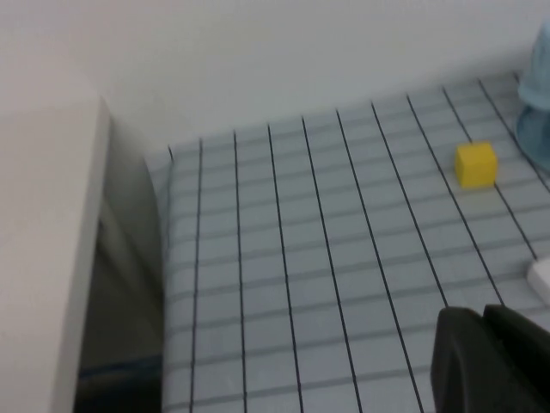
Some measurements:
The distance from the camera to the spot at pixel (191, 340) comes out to 20.6 in.
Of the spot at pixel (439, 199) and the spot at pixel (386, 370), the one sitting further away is the spot at pixel (439, 199).
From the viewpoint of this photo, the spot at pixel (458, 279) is 20.4 in away.
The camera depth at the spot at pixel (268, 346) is 19.8 in.
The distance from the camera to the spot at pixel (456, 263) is 20.9 in.
